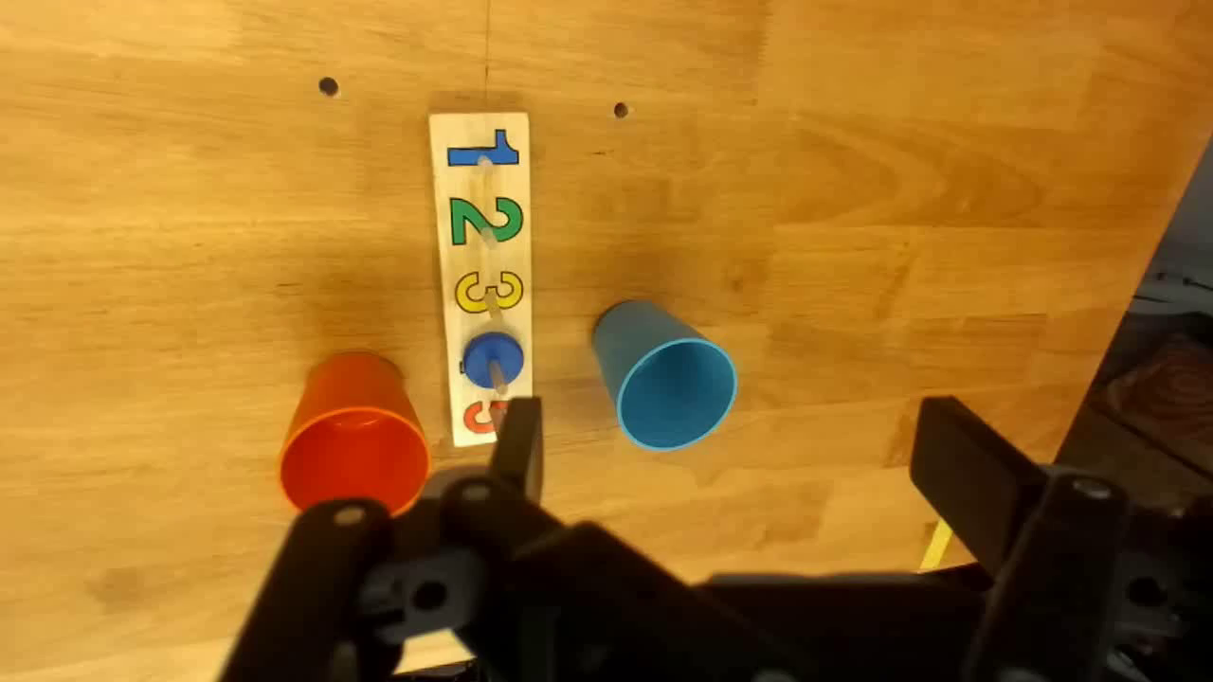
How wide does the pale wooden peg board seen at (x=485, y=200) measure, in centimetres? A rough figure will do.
5 centimetres
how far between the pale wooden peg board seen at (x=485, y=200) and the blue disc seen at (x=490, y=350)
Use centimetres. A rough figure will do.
9 centimetres
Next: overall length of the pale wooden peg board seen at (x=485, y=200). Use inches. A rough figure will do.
8 inches
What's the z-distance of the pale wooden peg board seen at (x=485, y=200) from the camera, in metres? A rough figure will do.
0.40 metres
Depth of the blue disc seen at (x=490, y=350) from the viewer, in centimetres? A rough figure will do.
43 centimetres
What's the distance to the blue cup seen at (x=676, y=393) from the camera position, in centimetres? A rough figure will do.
46 centimetres
